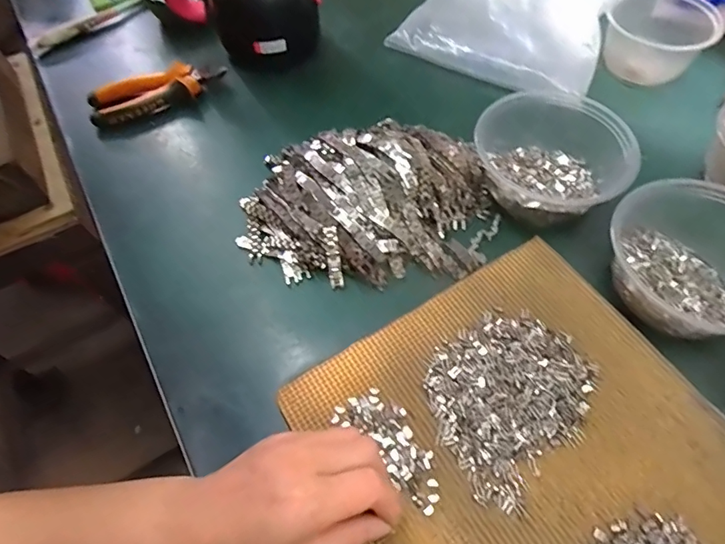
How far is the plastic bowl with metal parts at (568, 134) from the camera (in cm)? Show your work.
Edges: (476, 151), (640, 151)
Real size across the view ≈ 14.9 cm
Apparent size = 640 − 476 = 164 px
Focal length ≈ 490 px
Depth = focal length × real size / apparent size = 490 × 14.9 / 164 = 44.5 cm
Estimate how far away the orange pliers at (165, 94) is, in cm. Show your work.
Edges: (89, 116), (227, 71)
Real size across the view ≈ 16.4 cm
Apparent size = √((227 − 89)² + (116 − 71)²) = 145 px
Depth = focal length × real size / apparent size = 490 × 16.4 / 145 = 55.4 cm
